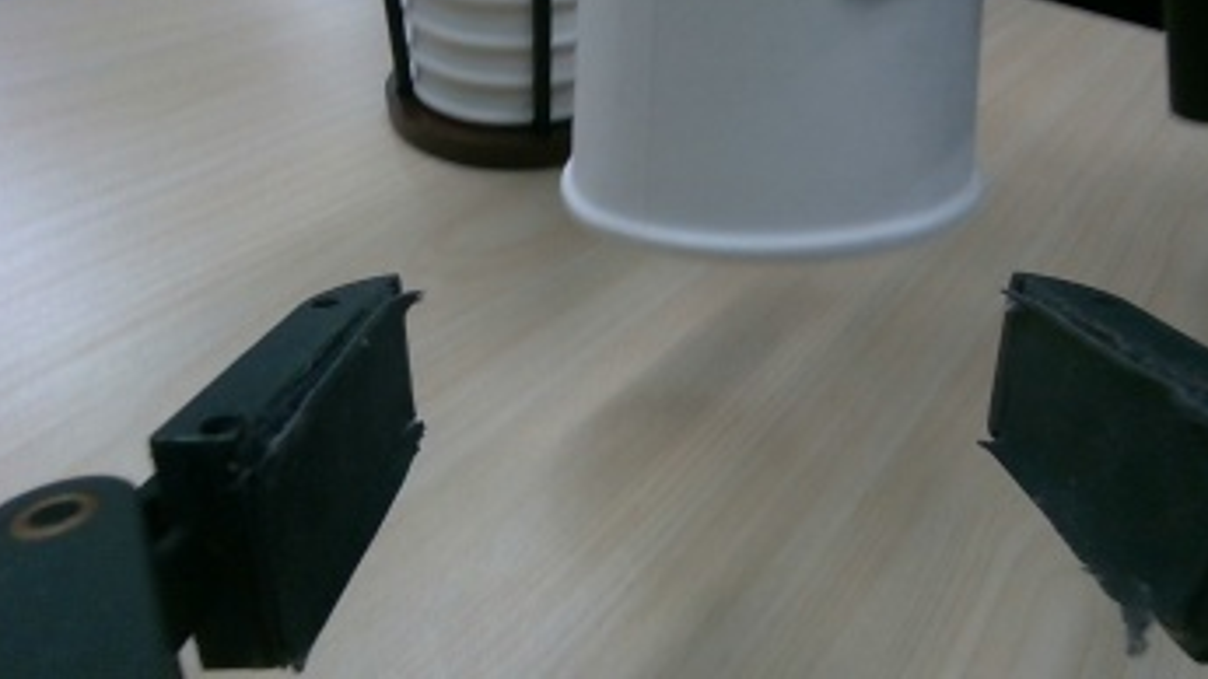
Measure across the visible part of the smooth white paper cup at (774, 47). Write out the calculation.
Physical size ~ 7.0 cm
Edges: (578, 44), (977, 51)
Size in the image = sqrt((977 - 578)**2 + (51 - 44)**2) = 399 px
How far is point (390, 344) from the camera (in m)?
0.090
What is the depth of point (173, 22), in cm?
37.5
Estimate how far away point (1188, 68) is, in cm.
17.8
